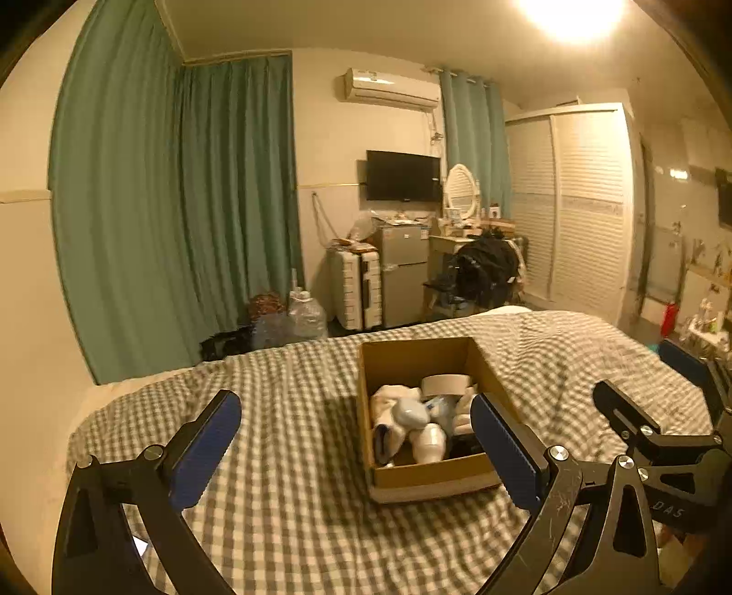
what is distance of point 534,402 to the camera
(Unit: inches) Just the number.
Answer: 14.2
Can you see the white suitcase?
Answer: yes
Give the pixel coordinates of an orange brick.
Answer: not in the image
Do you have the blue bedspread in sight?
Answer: no
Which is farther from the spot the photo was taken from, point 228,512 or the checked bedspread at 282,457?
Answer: checked bedspread at 282,457
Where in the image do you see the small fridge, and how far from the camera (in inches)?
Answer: 403,271, 78.0 inches
